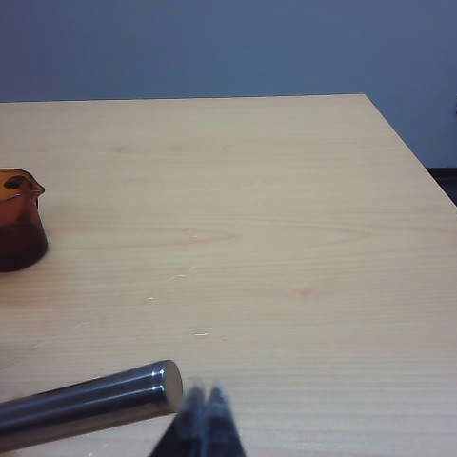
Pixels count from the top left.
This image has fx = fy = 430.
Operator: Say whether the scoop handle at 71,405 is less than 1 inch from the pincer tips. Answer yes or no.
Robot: no
